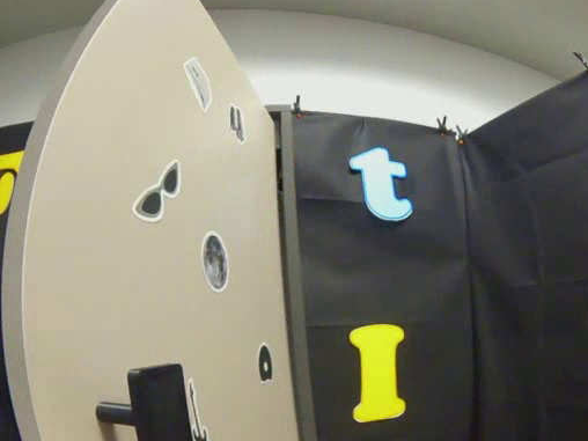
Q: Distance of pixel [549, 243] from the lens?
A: 85.2 cm
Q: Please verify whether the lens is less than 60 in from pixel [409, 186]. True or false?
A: True
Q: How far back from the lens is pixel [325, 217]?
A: 107.5 cm
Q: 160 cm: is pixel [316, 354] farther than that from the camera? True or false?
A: False
